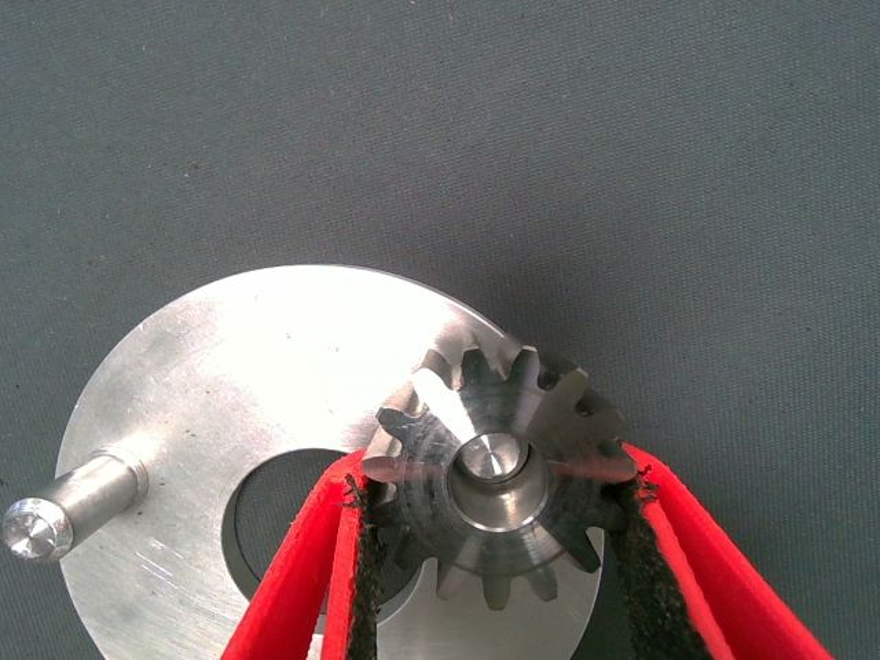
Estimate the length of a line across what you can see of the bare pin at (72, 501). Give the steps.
True size ≈ 1.4 cm
Edge pixels: (57, 479), (93, 533)
Size in the image = √((93 - 57)² + (533 - 479)²) = 65 px
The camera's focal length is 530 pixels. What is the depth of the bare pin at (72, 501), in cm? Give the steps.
Distance from the camera = focal length · true size / size in the image = 530 · 1.4 / 65 = 11.4 cm
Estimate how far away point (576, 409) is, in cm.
7.8
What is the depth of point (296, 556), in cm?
7.1
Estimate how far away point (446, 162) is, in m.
0.122
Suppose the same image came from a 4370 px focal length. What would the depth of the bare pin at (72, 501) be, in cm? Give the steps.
Distance from the camera = focal length · true size / size in the image = 4370 · 1.4 / 65 = 94.1 cm
